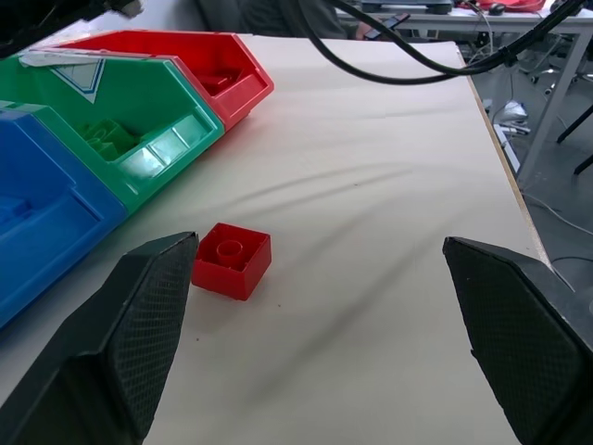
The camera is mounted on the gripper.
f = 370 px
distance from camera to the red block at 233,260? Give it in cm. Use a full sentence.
From the viewpoint of this photo, the red block at 233,260 is 17.7 cm away.
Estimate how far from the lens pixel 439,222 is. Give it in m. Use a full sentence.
Measured from the camera, pixel 439,222 is 0.227 m away.
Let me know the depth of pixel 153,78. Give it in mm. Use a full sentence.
The camera is separated from pixel 153,78 by 264 mm.
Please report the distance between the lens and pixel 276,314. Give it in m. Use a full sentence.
The z-distance from the camera to pixel 276,314 is 0.171 m.
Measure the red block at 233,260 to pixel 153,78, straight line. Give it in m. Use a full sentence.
Between the red block at 233,260 and pixel 153,78, the distance is 0.168 m.
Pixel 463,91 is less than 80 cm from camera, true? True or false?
true
